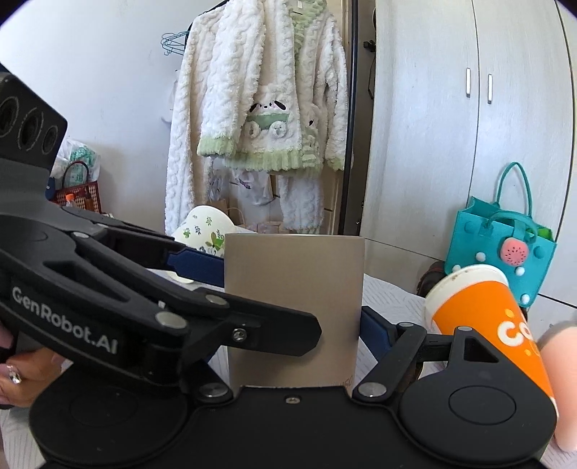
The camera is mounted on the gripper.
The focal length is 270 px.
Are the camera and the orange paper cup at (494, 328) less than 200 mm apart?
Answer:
Yes.
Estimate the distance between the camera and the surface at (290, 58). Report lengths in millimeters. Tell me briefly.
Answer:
582 mm or so.
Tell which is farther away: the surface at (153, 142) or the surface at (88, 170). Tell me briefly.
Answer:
The surface at (153, 142), by depth.
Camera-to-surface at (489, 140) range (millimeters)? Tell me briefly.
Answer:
About 581 mm.
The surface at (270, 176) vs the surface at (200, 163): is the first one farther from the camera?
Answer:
Yes.
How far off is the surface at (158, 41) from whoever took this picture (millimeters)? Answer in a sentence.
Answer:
It's roughly 926 mm from the lens.
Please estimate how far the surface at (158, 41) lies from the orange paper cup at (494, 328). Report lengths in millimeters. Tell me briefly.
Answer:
1593 mm or so.
